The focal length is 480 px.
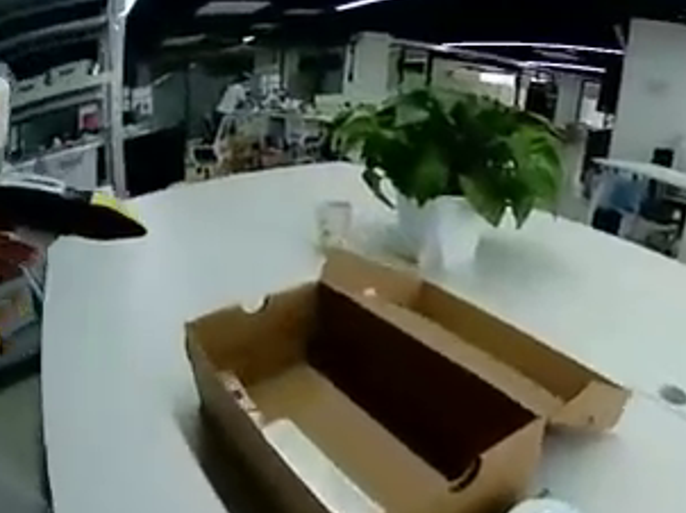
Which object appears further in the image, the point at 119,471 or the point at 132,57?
the point at 132,57

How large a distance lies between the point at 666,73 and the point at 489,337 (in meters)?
5.320

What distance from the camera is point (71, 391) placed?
1.606 ft

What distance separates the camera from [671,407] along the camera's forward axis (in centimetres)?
40.6

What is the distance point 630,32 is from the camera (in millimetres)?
4373

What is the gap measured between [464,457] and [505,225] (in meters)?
0.821

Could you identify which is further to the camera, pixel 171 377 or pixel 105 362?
pixel 105 362

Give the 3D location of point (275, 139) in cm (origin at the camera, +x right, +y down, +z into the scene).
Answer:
(-89.6, -150.4, 599.0)

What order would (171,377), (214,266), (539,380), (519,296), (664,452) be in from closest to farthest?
(664,452) → (539,380) → (171,377) → (519,296) → (214,266)

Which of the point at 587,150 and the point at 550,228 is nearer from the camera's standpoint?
the point at 550,228

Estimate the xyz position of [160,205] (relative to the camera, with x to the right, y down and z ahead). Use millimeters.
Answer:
(-565, -180, 1405)

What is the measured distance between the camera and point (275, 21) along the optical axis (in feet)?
20.825

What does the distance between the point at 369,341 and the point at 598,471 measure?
237mm

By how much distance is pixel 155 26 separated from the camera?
18.733ft

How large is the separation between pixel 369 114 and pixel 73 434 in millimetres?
619

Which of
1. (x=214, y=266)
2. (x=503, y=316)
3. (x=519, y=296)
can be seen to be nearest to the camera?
(x=503, y=316)

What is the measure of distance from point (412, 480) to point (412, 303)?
0.279 metres

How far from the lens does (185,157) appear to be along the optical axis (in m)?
2.898

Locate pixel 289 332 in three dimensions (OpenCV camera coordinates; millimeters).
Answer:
(-57, 77, 499)

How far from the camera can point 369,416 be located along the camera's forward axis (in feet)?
1.382

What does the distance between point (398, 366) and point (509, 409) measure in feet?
0.401

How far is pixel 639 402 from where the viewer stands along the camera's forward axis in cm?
42.0

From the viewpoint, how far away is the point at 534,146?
69.9 centimetres
